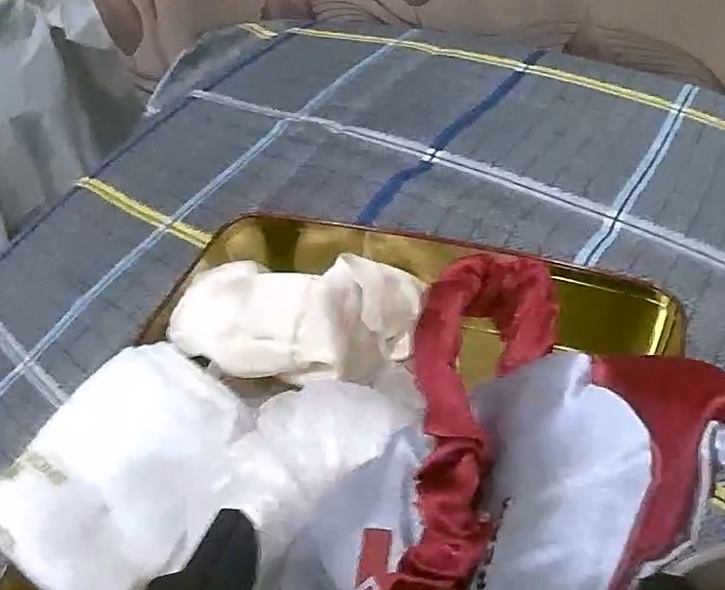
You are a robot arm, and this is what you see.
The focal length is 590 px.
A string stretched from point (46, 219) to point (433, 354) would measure 0.348 metres.
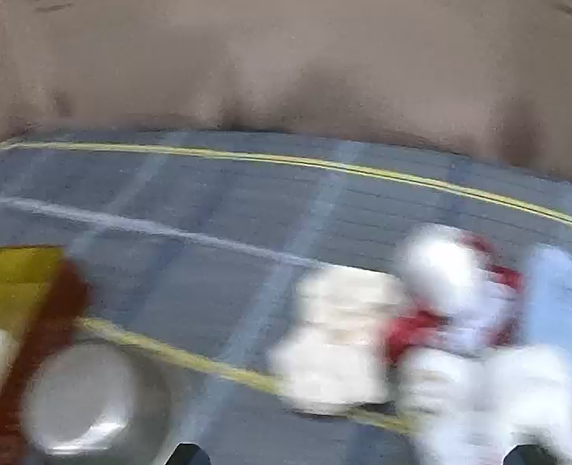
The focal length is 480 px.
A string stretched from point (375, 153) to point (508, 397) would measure 0.288 metres.
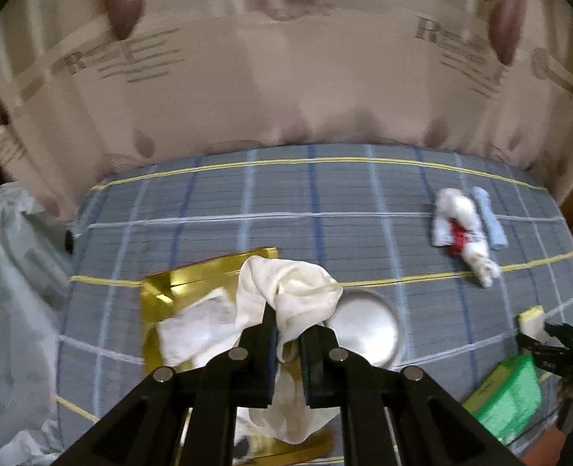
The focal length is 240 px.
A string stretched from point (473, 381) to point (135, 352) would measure 0.457 metres.
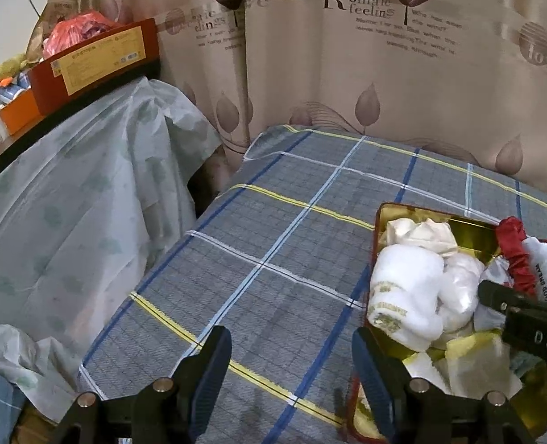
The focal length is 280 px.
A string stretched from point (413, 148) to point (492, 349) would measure 0.406 metres.
